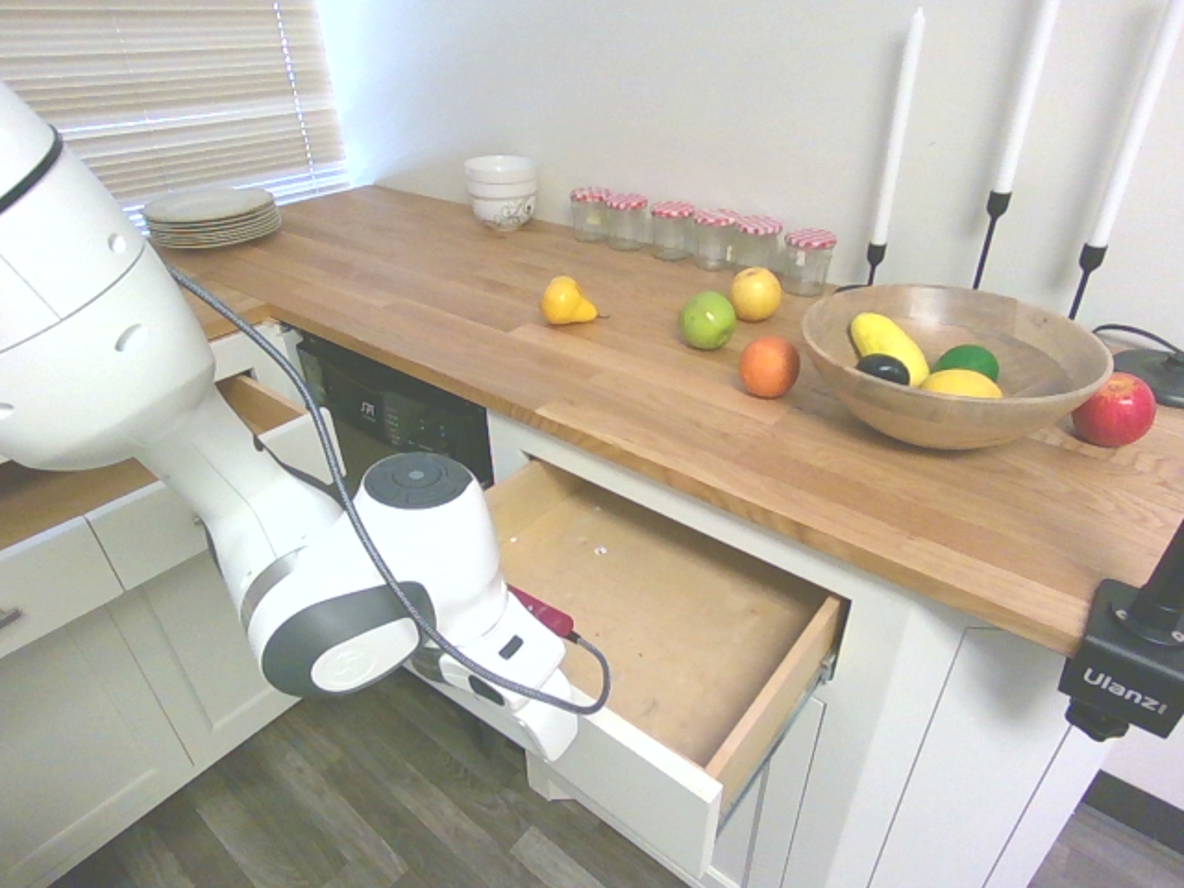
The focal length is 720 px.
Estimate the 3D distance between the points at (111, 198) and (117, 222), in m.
0.013
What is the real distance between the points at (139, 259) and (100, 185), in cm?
3.1
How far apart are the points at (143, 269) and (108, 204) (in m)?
0.027
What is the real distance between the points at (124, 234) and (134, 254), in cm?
0.8
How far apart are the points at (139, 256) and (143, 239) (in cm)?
1.3
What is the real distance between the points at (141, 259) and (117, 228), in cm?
1.4
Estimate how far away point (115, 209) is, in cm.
29.3
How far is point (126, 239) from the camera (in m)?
0.293
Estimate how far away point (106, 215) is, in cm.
28.6
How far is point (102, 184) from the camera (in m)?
0.294
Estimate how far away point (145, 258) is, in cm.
30.2
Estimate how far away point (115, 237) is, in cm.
28.7
